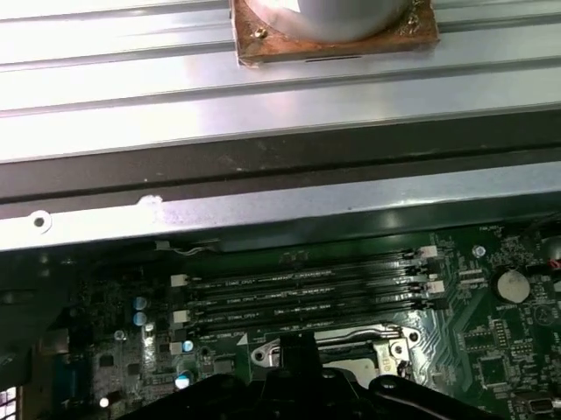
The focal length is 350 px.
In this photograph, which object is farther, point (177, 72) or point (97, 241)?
point (177, 72)

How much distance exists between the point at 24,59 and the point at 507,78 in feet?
1.225

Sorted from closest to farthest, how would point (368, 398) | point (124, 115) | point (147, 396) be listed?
1. point (368, 398)
2. point (147, 396)
3. point (124, 115)

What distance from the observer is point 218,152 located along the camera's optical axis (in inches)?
2.88

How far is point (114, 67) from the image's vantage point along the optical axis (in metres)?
0.264

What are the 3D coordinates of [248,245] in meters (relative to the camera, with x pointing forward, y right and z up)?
(0.214, -0.018, -0.019)

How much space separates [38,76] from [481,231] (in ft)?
1.106

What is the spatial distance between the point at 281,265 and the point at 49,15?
0.266m

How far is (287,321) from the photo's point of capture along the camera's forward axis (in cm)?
21.0

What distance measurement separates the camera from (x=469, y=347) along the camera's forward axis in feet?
0.690

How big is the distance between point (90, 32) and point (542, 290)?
0.371 metres

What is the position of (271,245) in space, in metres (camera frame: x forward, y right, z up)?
(0.215, -0.005, -0.020)

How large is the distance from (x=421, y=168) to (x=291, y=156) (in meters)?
0.028

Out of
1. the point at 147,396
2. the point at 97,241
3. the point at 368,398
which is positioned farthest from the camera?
the point at 147,396

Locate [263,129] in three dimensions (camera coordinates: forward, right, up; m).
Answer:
(0.257, -0.011, 0.063)

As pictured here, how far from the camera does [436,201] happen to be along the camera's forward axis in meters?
0.074

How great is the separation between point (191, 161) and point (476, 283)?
211 millimetres

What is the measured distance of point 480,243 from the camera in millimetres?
223

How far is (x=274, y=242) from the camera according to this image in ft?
0.688

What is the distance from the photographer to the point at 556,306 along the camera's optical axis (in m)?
0.217

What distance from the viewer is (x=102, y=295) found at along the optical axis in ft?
0.698

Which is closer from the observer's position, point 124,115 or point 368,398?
point 368,398

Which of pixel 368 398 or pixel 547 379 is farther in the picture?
pixel 547 379
